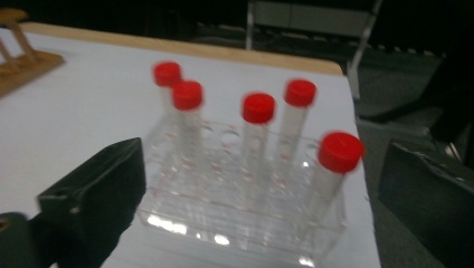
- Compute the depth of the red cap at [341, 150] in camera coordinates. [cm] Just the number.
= 11.6
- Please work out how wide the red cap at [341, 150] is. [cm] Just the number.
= 1.8
